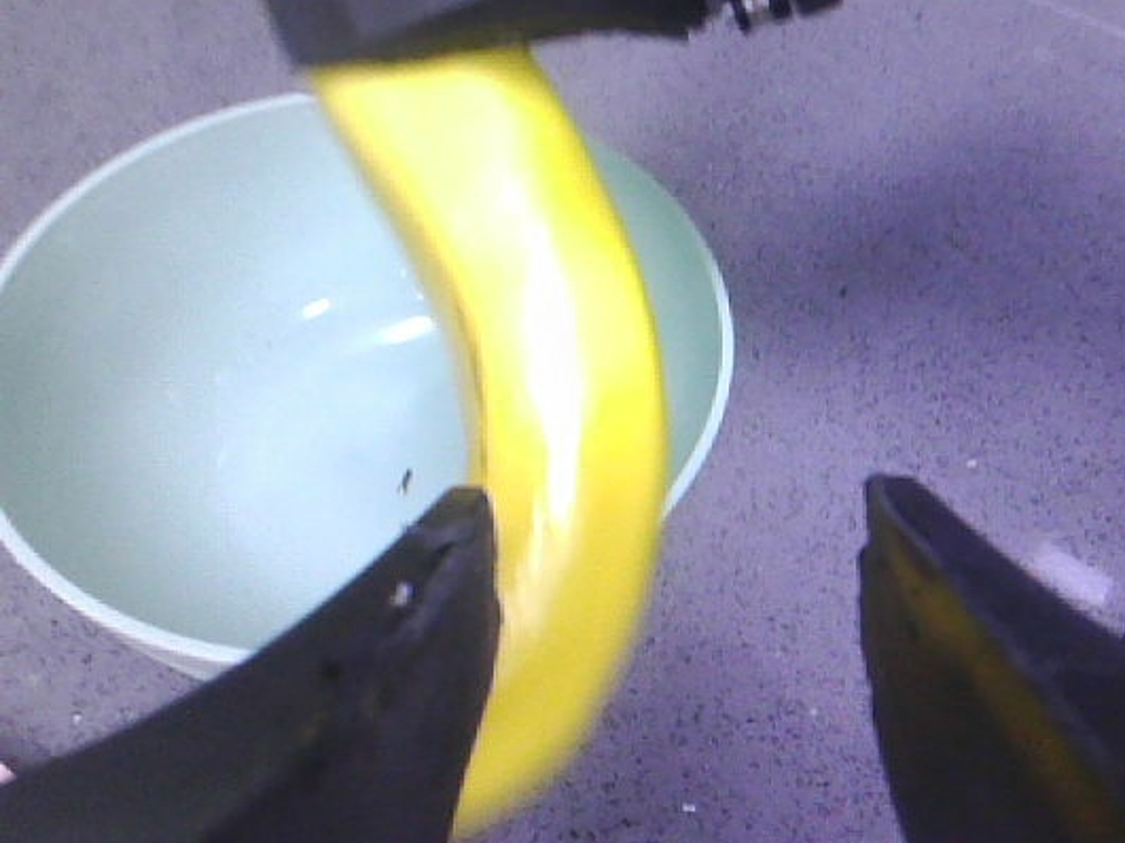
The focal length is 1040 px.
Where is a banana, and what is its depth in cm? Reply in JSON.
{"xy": [469, 149], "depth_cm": 16.0}
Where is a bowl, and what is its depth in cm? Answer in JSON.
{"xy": [234, 411], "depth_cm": 34.2}
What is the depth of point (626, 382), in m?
0.16
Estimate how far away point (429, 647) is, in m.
0.08
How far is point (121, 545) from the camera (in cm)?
27.2
